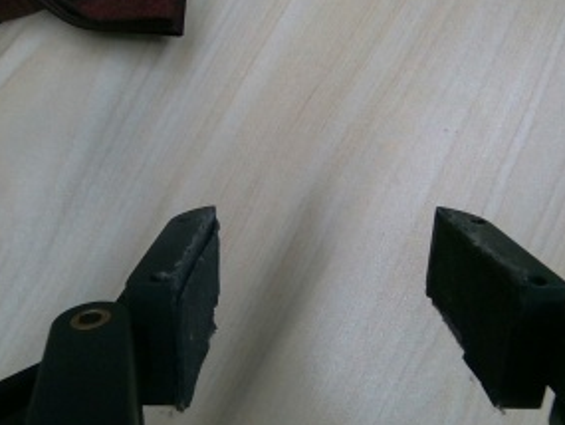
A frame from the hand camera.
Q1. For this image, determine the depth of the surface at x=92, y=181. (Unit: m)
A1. 0.152 m

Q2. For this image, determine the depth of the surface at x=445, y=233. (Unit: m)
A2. 0.093 m

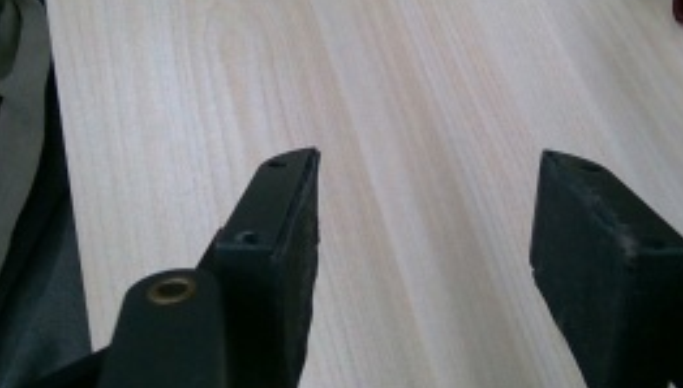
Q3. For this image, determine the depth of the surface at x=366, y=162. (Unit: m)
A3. 0.201 m

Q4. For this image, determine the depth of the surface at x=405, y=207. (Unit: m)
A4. 0.195 m

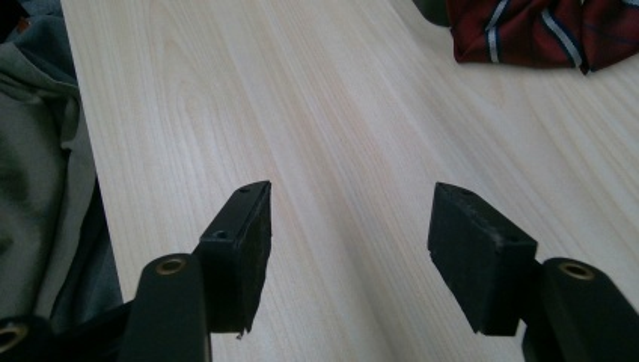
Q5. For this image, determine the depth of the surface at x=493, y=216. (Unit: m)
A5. 0.078 m

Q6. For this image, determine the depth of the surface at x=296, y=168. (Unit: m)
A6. 0.191 m

